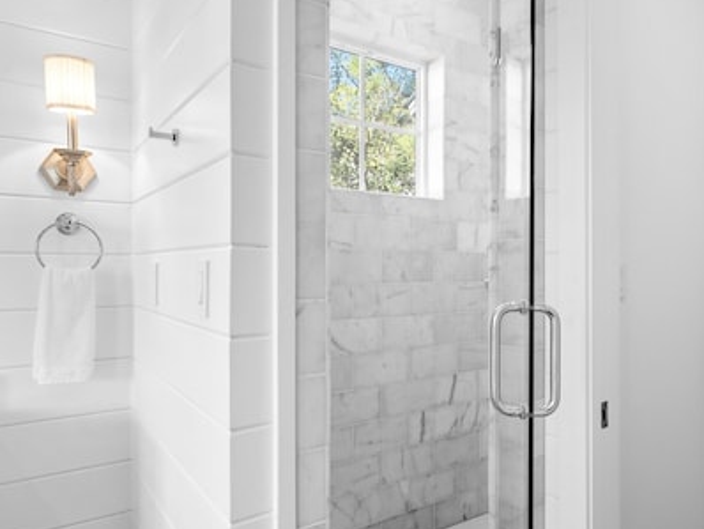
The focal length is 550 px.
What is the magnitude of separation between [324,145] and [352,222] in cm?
130

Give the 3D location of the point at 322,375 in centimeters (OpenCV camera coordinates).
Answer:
(-5, 20, 99)

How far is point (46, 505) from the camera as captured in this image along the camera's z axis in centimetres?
166

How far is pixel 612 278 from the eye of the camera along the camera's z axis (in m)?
1.33

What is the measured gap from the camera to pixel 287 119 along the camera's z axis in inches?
36.7

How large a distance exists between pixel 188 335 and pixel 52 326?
1.98ft

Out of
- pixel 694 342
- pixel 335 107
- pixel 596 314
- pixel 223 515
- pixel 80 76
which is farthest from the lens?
pixel 335 107

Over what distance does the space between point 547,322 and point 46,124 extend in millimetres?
1476

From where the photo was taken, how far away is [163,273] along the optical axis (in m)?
1.36

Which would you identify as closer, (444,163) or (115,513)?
(115,513)

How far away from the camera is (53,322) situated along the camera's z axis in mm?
1552

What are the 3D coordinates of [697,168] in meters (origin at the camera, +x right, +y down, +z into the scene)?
(1.29, -0.36, 1.94)

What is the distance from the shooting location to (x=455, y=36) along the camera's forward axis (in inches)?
95.3

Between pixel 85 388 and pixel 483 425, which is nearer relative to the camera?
pixel 85 388

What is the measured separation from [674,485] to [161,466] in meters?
1.68

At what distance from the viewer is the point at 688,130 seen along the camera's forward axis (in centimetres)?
191

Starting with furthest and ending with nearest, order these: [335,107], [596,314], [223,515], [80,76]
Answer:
[335,107], [80,76], [596,314], [223,515]

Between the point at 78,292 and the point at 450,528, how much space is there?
5.53 ft

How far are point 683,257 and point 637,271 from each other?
0.31 meters

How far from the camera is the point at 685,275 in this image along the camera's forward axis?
74.0 inches

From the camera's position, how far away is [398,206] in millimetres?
2383

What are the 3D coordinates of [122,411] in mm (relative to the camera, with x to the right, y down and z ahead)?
(-680, 444, 1750)
